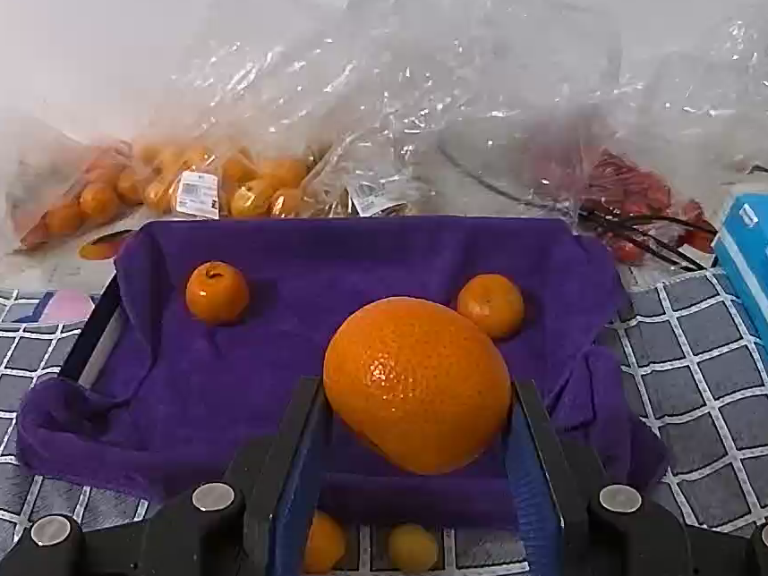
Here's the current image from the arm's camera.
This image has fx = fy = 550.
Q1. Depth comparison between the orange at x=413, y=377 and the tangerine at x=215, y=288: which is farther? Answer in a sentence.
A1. Comparing the orange at x=413, y=377 with the tangerine at x=215, y=288, the object at greater depth is the tangerine.

